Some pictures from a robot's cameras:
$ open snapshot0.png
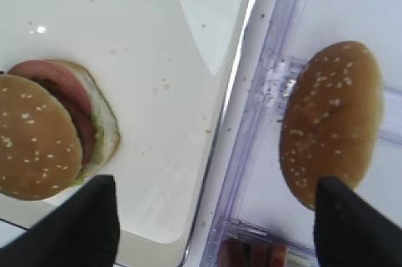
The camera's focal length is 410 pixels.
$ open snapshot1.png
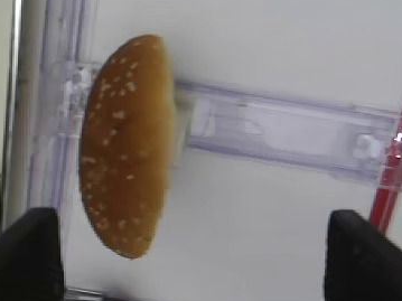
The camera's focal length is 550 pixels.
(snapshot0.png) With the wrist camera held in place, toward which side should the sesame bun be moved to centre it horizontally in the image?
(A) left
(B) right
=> (A) left
